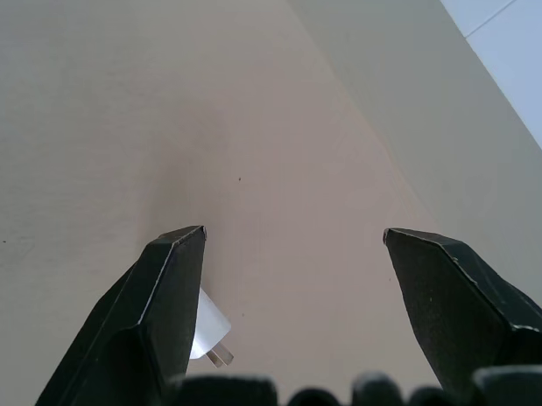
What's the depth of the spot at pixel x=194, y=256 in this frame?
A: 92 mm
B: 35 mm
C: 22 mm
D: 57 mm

A: 92 mm

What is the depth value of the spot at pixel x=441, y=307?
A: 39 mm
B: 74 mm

B: 74 mm

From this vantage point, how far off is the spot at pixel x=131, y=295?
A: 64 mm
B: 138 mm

A: 64 mm

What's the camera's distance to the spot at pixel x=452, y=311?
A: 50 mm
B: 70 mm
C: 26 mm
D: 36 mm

B: 70 mm

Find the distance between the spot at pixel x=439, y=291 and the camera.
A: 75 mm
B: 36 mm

A: 75 mm

